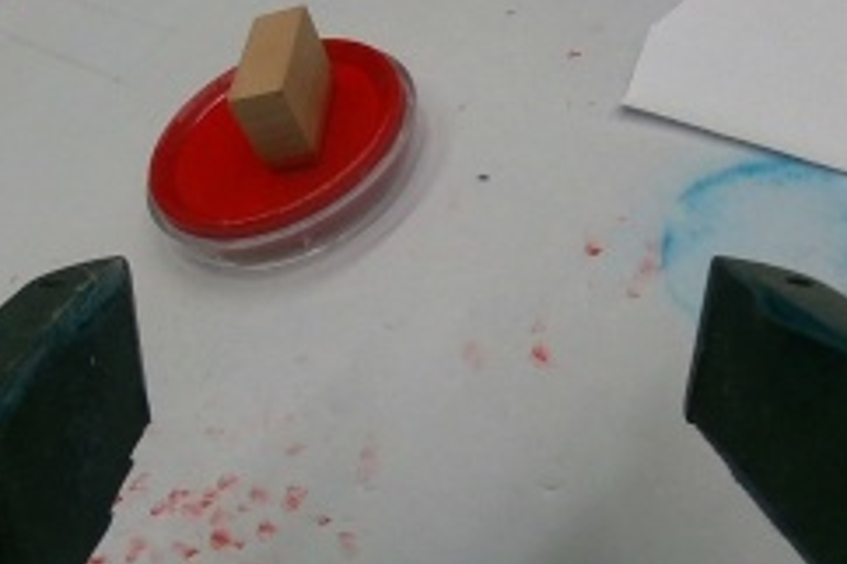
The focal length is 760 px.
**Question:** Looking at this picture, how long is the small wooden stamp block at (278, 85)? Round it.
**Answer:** 4 cm

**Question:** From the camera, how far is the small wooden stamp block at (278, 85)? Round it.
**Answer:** 18 cm

